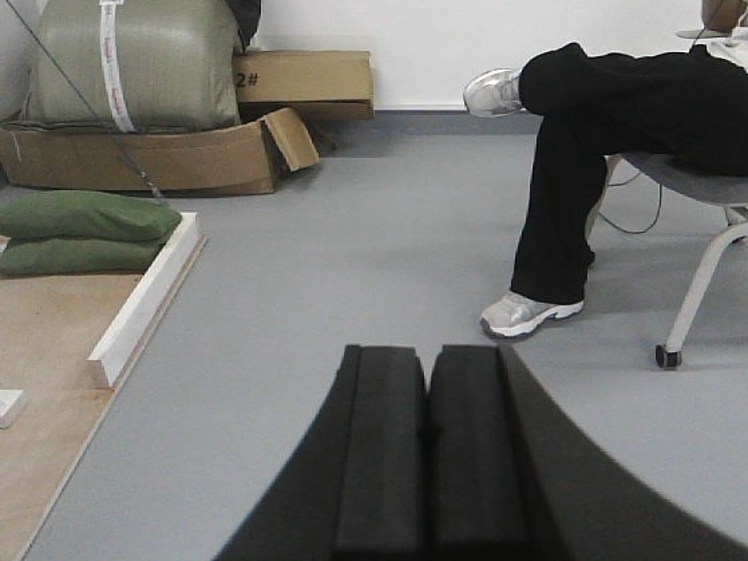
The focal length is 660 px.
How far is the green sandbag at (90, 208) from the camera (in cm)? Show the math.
Real size ≈ 12.2 cm
Endpoints: (90, 235), (91, 191)
Size in pixels = √((91 - 90)² + (235 - 191)²) = 44 px
Depth = focal length · real size / size in pixels = 660 · 12.2 / 44 = 183.0 cm
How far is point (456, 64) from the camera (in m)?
2.618
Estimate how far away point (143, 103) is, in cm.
203.8
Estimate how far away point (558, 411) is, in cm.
10.4
